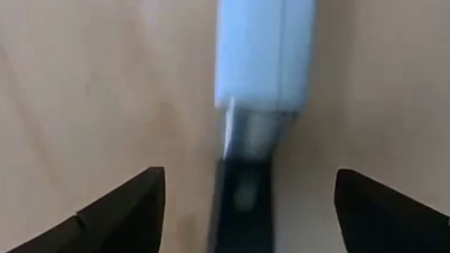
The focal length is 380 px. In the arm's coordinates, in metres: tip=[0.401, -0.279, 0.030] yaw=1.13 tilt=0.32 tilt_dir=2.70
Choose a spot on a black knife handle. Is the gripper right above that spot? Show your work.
Black knife handle: at (242, 233)
Going straight down, the gripper lands at: (252, 193)
Gap right in the image ≈ -0.003 m
Gap up in the image ≈ -0.009 m
Image right, in the arm's axes = (cos(yaw), sin(yaw)) = (cos(1.13), sin(1.13)) = (0.427, 0.904)
Image up, in the arm's axes = (-sin(yaw), cos(yaw)) = (-0.904, 0.427)
Move = gap right · image right + gap up · image up = -0.003 · (0.427, 0.904) + (-0.009) · (-0.904, 0.427) = (0.007, -0.007) m
Target = tip + move = (0.401, -0.279) + (0.007, -0.007) = (0.408, -0.286) m
Distance to move = √(0.007² + (-0.007)²) = 0.010 m
Lined up (within 0.02 m)? 0.010 < 0.02, so yes
